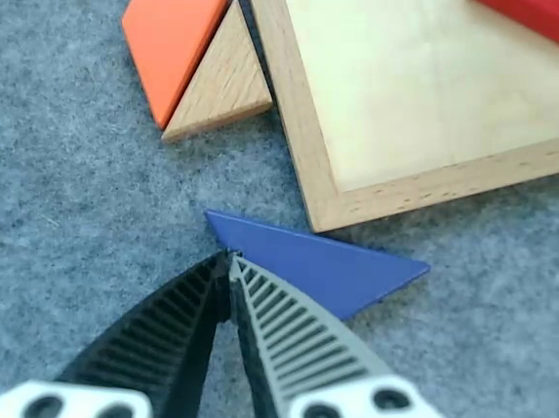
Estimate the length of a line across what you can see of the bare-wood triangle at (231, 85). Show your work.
Physical size ≈ 2.5 cm
Edges: (197, 67), (271, 106)
Size in the image = √((271 − 197)² + (106 − 67)²) = 84 px
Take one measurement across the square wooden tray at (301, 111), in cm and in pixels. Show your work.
Physical size ≈ 8.0 cm
Edges: (276, 100), (538, 34)
Size in the image = √((538 − 276)² + (100 − 34)²) = 270 px
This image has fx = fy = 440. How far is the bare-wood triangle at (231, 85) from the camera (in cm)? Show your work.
Distance = focal length × physical size ÷ size in the image = 440 × 2.5 ÷ 84 = 13.1 cm
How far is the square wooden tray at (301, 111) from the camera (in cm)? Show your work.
Distance = focal length × physical size ÷ size in the image = 440 × 8.0 ÷ 270 = 13.0 cm
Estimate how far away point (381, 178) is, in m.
0.129
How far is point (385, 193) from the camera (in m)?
0.122
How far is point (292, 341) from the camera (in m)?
0.090
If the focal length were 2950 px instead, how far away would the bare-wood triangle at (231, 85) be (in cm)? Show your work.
Distance = focal length × physical size ÷ size in the image = 2950 × 2.5 ÷ 84 = 87.8 cm
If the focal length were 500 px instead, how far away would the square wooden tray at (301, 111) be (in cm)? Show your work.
Distance = focal length × physical size ÷ size in the image = 500 × 8.0 ÷ 270 = 14.8 cm
